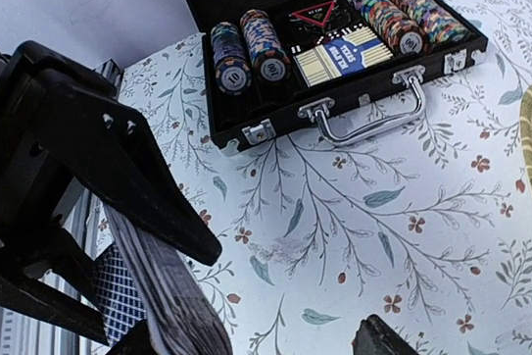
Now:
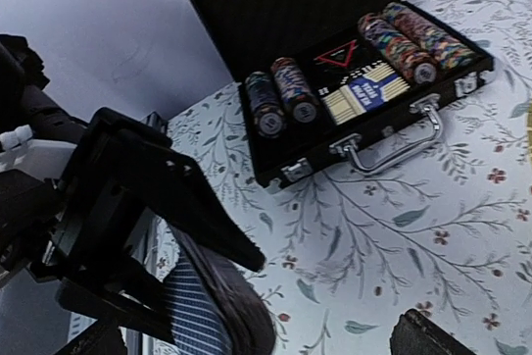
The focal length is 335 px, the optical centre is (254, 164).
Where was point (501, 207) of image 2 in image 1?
[483, 198]
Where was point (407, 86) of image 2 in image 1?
[389, 54]
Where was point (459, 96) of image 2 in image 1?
[445, 73]
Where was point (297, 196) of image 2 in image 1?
[256, 161]
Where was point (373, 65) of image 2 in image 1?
[354, 28]
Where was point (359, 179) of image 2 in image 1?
[327, 149]
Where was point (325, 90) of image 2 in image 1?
[298, 48]
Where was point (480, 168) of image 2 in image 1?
[463, 153]
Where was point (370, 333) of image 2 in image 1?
[331, 325]
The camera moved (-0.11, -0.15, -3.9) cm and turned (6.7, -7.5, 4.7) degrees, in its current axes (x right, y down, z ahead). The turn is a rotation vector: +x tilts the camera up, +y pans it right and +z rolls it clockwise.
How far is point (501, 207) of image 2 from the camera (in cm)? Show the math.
In image 1: (483, 198)
Lens distortion: too large to triangulate
Depth by eye ≈ 22.6 cm
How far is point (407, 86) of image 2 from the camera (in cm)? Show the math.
In image 1: (389, 54)
Lens distortion: too large to triangulate
Depth by eye ≈ 32.6 cm
